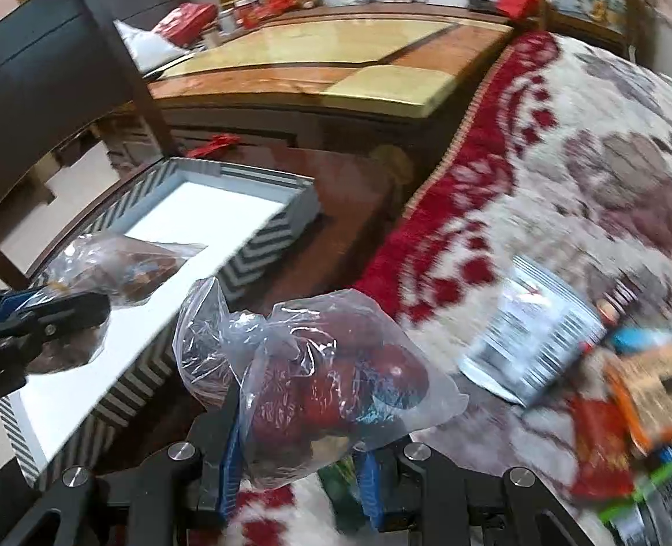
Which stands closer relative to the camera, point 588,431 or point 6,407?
point 588,431

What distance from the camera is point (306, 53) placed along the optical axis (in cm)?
71.8

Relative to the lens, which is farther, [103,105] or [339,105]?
[339,105]

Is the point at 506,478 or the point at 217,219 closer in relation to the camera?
the point at 506,478

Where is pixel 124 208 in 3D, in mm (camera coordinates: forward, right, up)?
(361, -245, 81)

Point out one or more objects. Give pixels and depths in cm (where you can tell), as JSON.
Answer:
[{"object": "dark wooden chair", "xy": [12, 69]}, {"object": "date bag", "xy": [335, 380], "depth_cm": 9.7}, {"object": "red-and-cream flowered blanket", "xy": [590, 167]}]

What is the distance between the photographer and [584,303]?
0.169 meters

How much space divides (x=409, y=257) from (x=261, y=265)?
11.9 cm

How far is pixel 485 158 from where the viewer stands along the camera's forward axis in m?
0.369

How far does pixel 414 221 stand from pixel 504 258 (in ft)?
0.310

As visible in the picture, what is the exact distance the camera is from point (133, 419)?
20.5 centimetres

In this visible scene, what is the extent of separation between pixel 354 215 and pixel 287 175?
6.9cm

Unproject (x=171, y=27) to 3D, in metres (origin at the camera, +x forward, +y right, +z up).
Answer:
(1.158, -0.670, 1.098)

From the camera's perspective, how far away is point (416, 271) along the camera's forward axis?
0.897 feet

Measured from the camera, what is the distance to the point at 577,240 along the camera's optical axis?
0.872ft

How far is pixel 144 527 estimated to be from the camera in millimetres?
47

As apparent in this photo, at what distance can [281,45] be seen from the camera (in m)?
0.846
